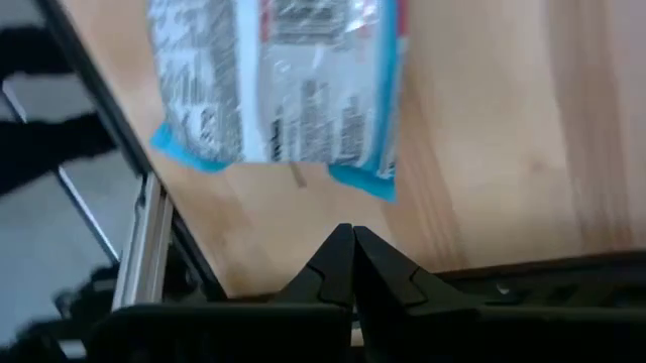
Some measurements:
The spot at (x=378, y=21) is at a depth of 10.5 cm.
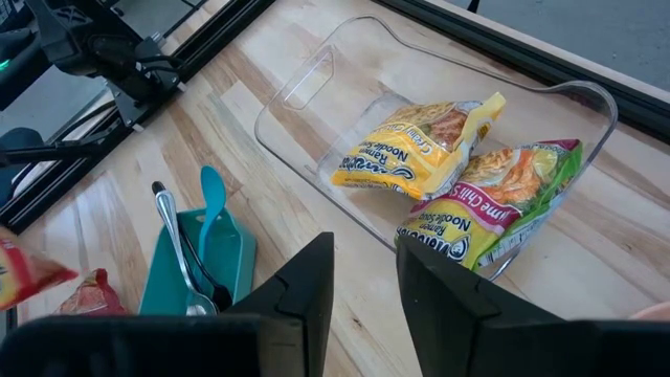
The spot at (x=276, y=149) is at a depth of 45.8 cm.
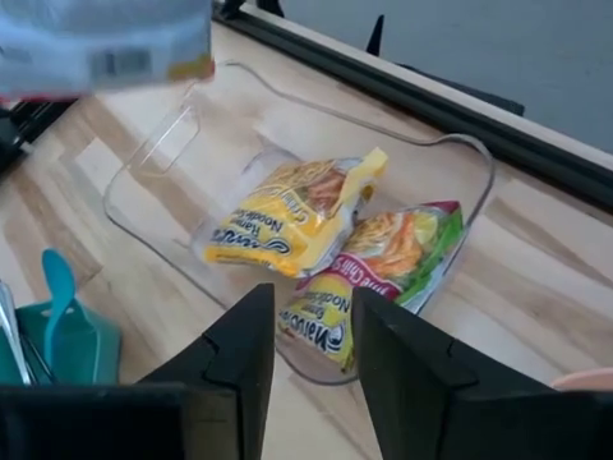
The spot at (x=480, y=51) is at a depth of 148.8 cm.
